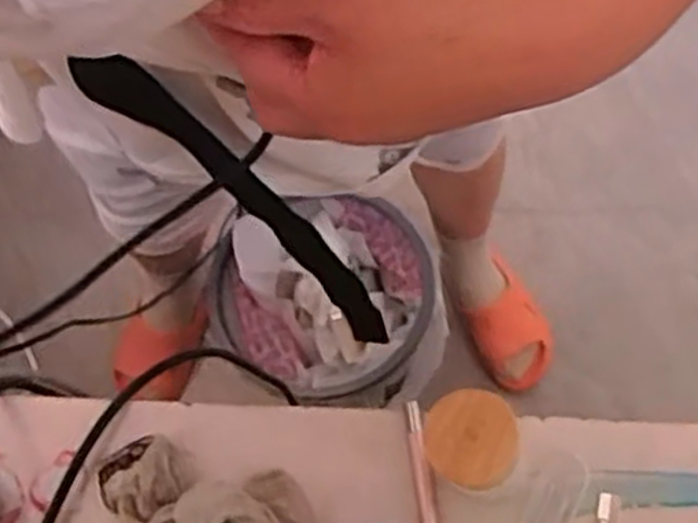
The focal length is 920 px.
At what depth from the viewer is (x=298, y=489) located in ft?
1.776

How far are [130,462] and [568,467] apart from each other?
0.811ft

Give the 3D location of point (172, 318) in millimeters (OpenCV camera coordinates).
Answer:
(-230, 83, 1342)

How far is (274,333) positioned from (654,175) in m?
0.643

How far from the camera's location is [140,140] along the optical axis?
0.558 meters

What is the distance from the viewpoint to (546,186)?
1.349 m

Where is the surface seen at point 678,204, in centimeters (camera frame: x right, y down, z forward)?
(49.2, -8.6, 131.9)

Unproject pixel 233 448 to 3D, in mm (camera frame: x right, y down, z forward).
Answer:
(-62, 110, 552)

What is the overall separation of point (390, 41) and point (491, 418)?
158 mm

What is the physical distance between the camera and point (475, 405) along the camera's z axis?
14.55 inches

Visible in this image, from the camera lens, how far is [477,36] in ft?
0.928

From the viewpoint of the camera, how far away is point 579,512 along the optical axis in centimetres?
50.7

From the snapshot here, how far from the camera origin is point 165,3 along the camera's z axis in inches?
12.27

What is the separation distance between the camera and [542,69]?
0.945ft

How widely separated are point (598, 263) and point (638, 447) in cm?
79.1

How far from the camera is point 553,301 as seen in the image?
1.330m
